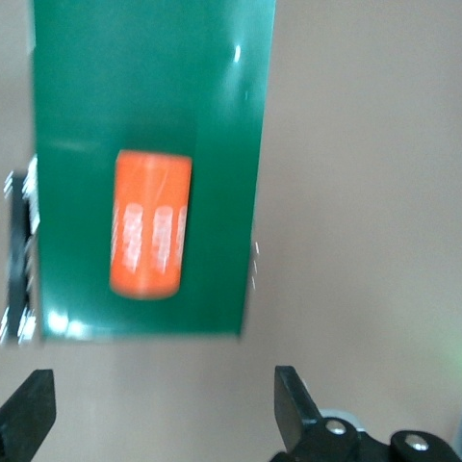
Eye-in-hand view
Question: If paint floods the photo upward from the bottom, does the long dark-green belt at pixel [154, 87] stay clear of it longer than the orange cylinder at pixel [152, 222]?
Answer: yes

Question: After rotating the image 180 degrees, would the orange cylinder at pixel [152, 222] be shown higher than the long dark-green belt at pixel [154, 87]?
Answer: yes

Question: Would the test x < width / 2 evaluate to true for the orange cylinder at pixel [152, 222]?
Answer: yes

